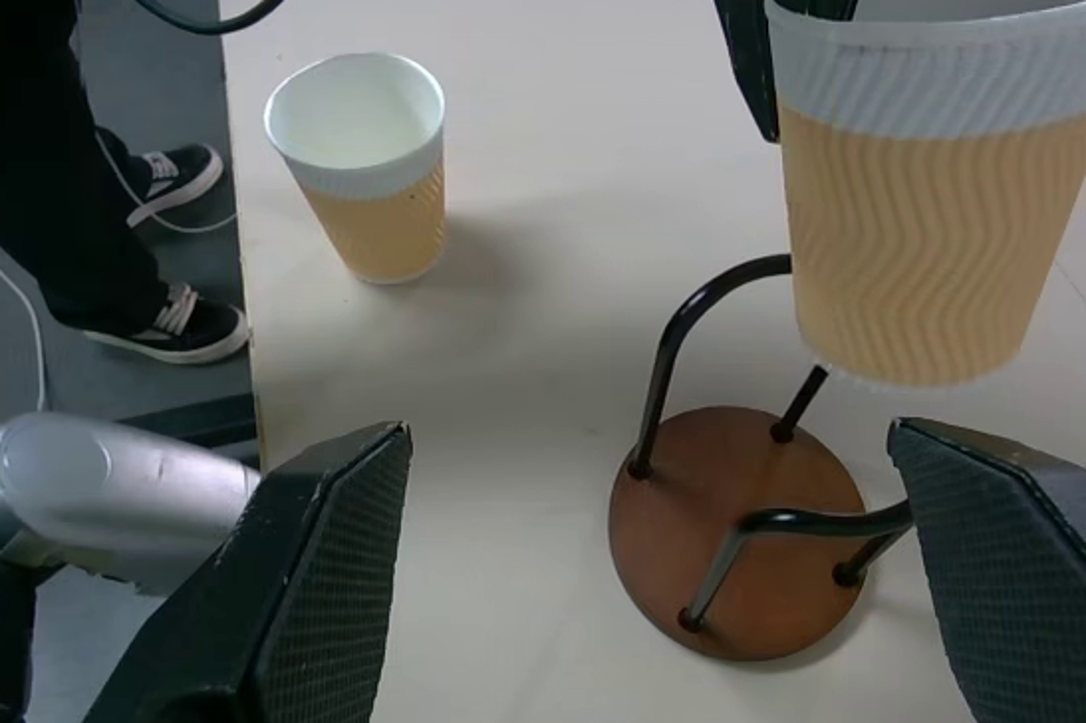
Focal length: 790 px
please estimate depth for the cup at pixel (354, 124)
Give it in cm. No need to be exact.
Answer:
35
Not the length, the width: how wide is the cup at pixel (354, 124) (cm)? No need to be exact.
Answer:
6
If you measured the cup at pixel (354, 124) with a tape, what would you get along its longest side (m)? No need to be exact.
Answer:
0.10
